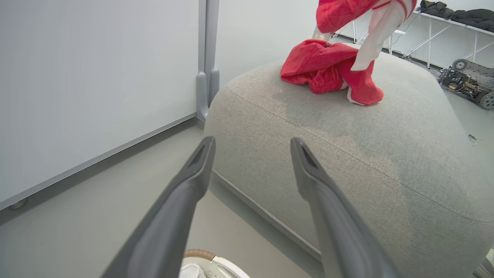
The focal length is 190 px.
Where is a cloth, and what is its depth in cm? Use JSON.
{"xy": [319, 61], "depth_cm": 34.8}
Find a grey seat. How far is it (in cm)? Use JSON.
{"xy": [390, 147], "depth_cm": 29.7}
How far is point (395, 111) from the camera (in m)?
0.370
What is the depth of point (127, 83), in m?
0.483
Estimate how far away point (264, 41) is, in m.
0.901
